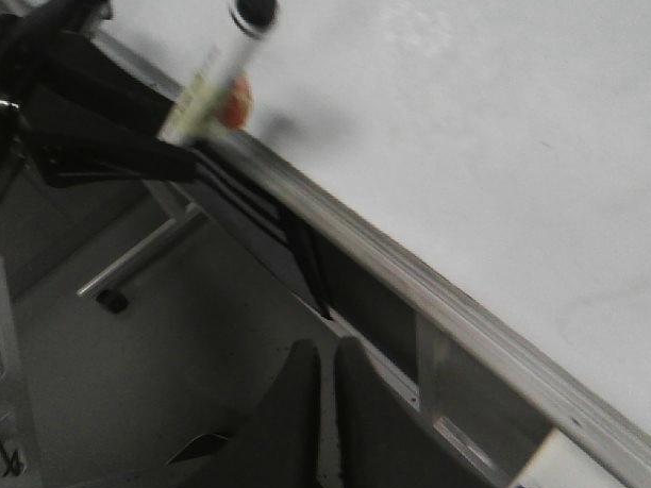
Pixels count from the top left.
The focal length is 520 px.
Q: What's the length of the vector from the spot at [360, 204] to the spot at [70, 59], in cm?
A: Straight line: 14.4 cm.
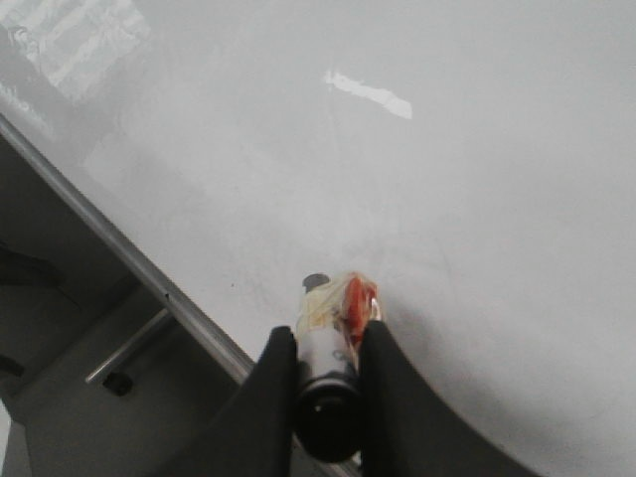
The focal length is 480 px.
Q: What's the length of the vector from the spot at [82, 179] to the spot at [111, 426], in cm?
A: Straight line: 109.1 cm.
